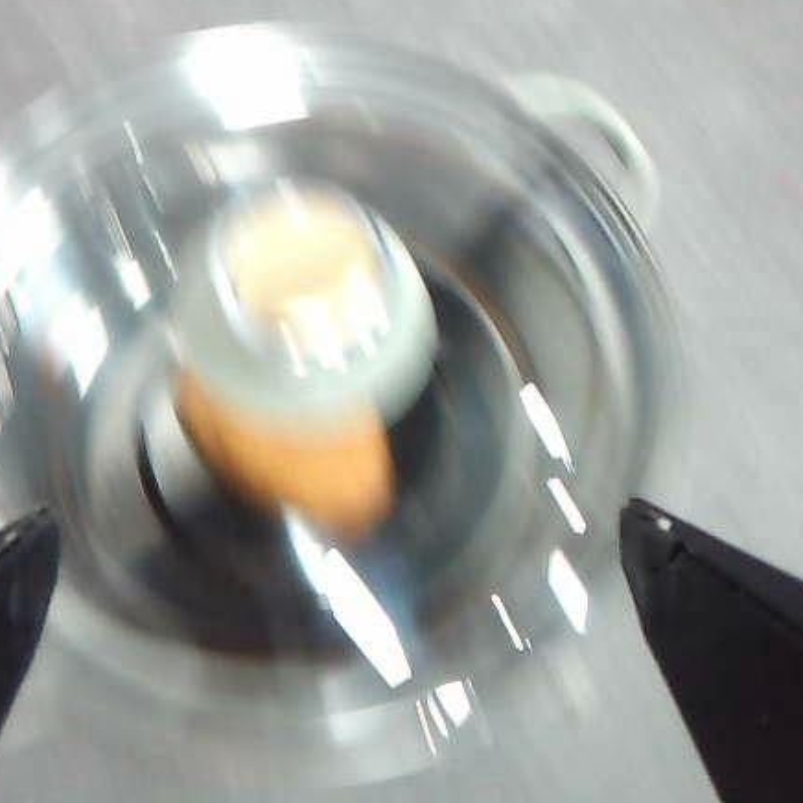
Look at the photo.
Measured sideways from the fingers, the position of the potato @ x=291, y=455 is 1.7 cm to the left.
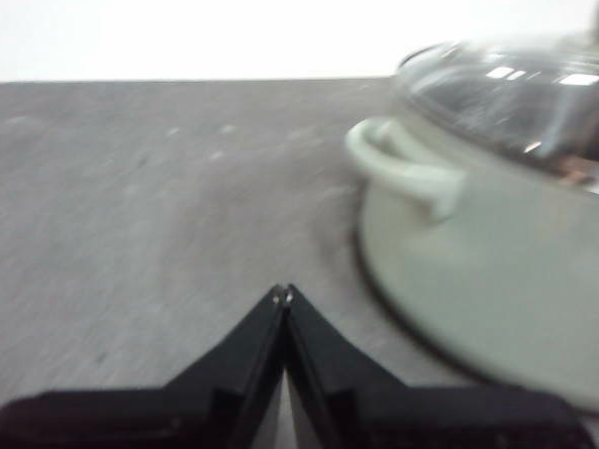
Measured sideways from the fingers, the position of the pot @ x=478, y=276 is 9.5 cm to the right.
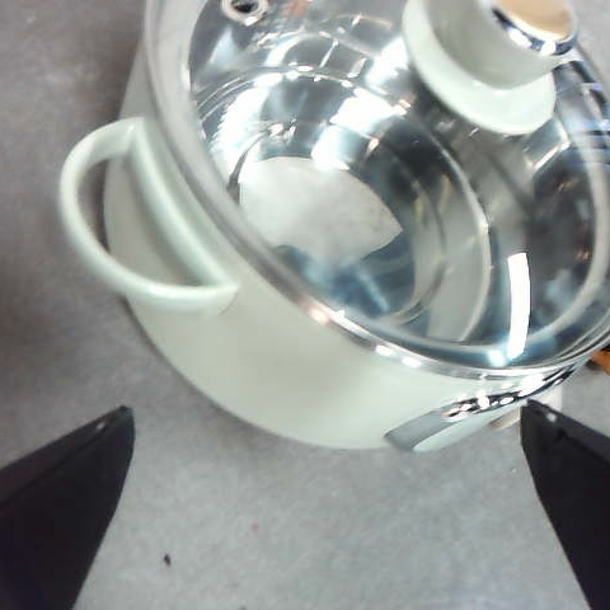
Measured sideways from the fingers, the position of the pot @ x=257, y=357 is 2.7 cm to the left.
